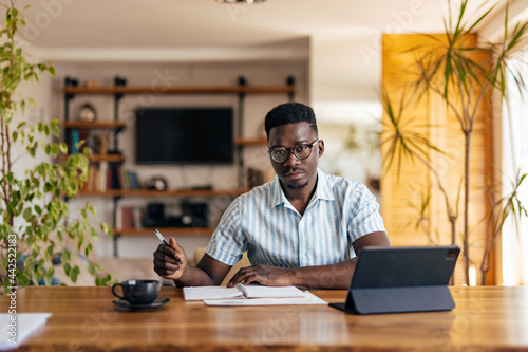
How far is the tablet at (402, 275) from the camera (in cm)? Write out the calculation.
Edge pixels: (329, 304), (453, 299)
Actual span: about 27.9 cm
Span in the image = sqrt((453 - 329)^2 + (304 - 299)^2) = 124 px
Focal length: about 520 px
Distance from the camera = focal length * actual span / span in the image = 520 * 27.9 / 124 = 117.0 cm
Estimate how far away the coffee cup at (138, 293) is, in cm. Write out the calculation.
Edge pixels: (111, 290), (159, 290)
Actual span: about 11.0 cm
Span in the image = 159 - 111 = 48 px
Distance from the camera = focal length * actual span / span in the image = 520 * 11.0 / 48 = 119.2 cm
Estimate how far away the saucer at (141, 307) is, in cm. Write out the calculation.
Edge pixels: (112, 303), (169, 302)
Actual span: about 13.0 cm
Span in the image = sqrt((169 - 112)^2 + (303 - 302)^2) = 57 px
Distance from the camera = focal length * actual span / span in the image = 520 * 13.0 / 57 = 118.6 cm
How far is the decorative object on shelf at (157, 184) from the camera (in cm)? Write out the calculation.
Edge pixels: (145, 184), (167, 184)
Actual span: about 22.9 cm
Span in the image = 167 - 145 = 22 px
Distance from the camera = focal length * actual span / span in the image = 520 * 22.9 / 22 = 541.3 cm
